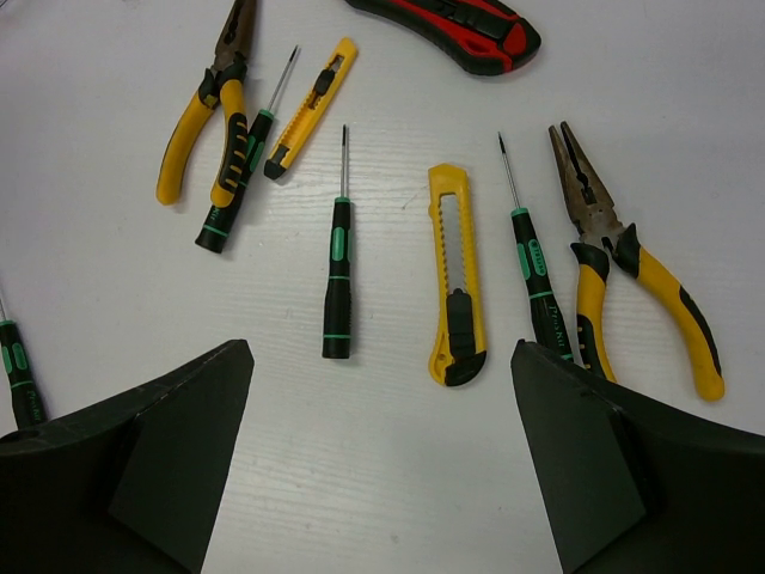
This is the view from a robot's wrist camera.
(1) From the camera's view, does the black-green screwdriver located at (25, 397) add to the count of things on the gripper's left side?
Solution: yes
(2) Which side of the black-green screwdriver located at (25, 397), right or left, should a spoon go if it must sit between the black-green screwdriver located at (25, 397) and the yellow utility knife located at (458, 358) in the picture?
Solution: right
